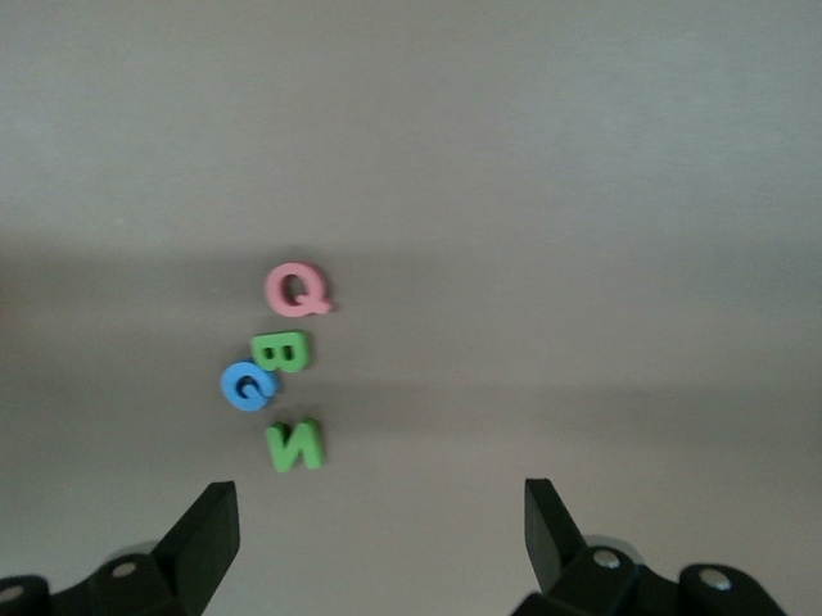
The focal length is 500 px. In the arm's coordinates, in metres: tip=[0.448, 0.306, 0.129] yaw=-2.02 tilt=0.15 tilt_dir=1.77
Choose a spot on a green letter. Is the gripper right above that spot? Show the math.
Green letter: pixel (303, 442)
Going straight down, the gripper lands at: (420, 364)
Offset right in the image ≈ -0.071 m
Offset up in the image ≈ -0.049 m
Image right, in the arm's axes = (cos(yaw), sin(yaw)) = (cos(-2.02), sin(-2.02)) = (-0.434, -0.901)
Image up, in the arm's axes = (-sin(yaw), cos(yaw)) = (0.901, -0.434)
Move = offset right × image right + offset up × image up = -0.071 × (-0.434, -0.901) + (-0.049) × (0.901, -0.434) = (-0.013, 0.085) m
Target = tip + move = (0.448, 0.306) + (-0.013, 0.085) = (0.435, 0.391) m
Distance to move = √((-0.013)² + 0.085²) = 0.086 m
Lined up (within 0.02 m)? 0.086 ≥ 0.02, so no
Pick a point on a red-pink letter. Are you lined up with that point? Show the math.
Red-pink letter: pixel (312, 302)
Going straight down, the gripper lands at: (420, 364)
Offset right in the image ≈ -0.060 m
Offset up in the image ≈ 0.039 m
Image right, in the arm's axes = (cos(yaw), sin(yaw)) = (cos(-2.02), sin(-2.02)) = (-0.434, -0.901)
Image up, in the arm's axes = (-sin(yaw), cos(yaw)) = (0.901, -0.434)
Move = offset right × image right + offset up × image up = -0.060 × (-0.434, -0.901) + 0.039 × (0.901, -0.434) = (0.061, 0.037) m
Target = tip + move = (0.448, 0.306) + (0.061, 0.037) = (0.509, 0.343) m
Distance to move = √(0.061² + 0.037²) = 0.071 m
Lined up (within 0.02 m)? 0.071 ≥ 0.02, so no
